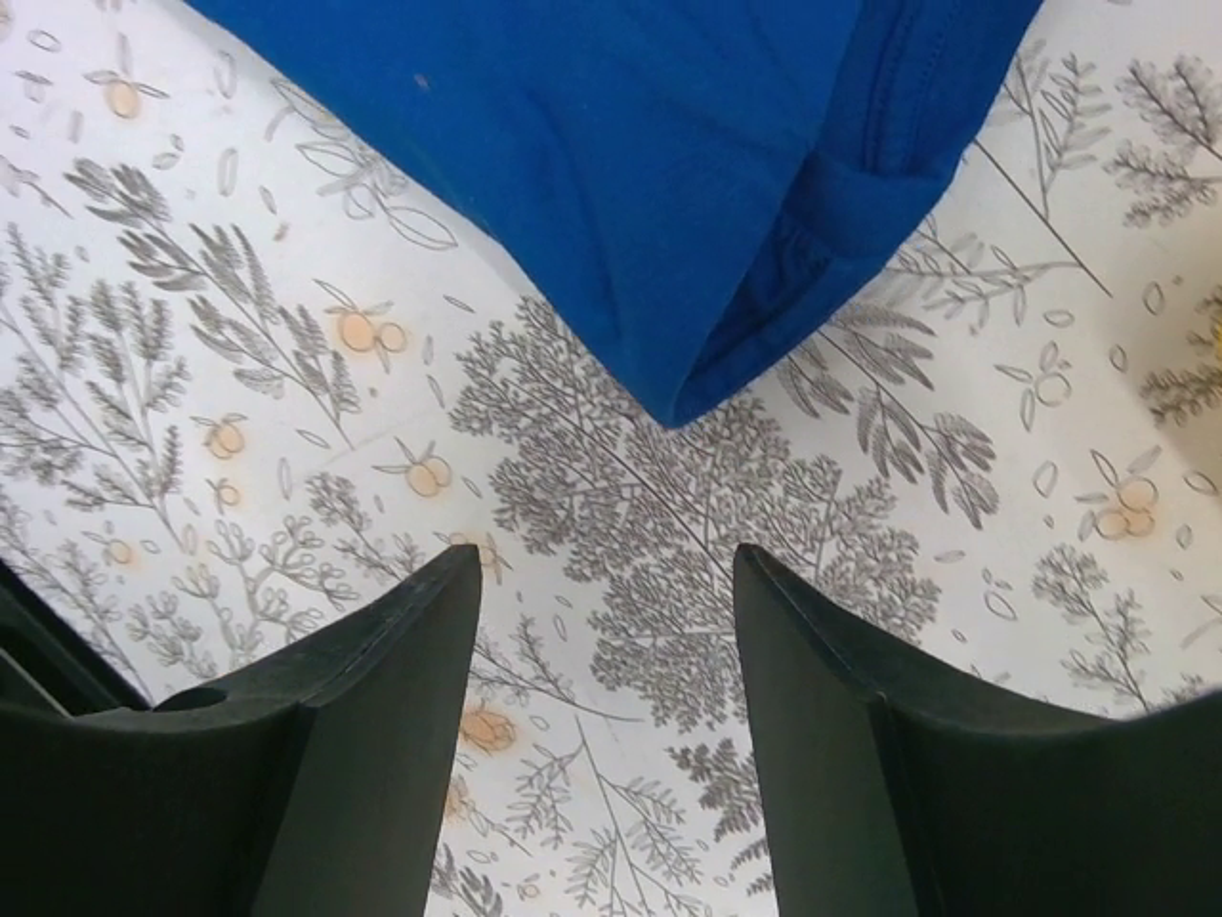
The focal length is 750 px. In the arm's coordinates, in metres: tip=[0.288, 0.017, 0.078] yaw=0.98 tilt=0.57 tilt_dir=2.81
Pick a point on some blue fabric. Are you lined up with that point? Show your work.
Blue fabric: pixel (697, 170)
Where the gripper would land: (647, 457)
Error right in the image ≈ 0.013 m
Error up in the image ≈ 0.075 m
Image right, in the arm's axes = (cos(yaw), sin(yaw)) = (cos(0.98), sin(0.98)) = (0.557, 0.830)
Image up, in the arm's axes = (-sin(yaw), cos(yaw)) = (-0.830, 0.557)
Move = error right × image right + error up × image up = 0.013 × (0.557, 0.830) + 0.075 × (-0.830, 0.557) = (-0.055, 0.053) m
Target = tip + move = (0.288, 0.017) + (-0.055, 0.053) = (0.233, 0.070) m
Length of the move = √((-0.055)² + 0.053²) = 0.076 m
Lined up (within 0.02 m)? 0.076 ≥ 0.02, so no
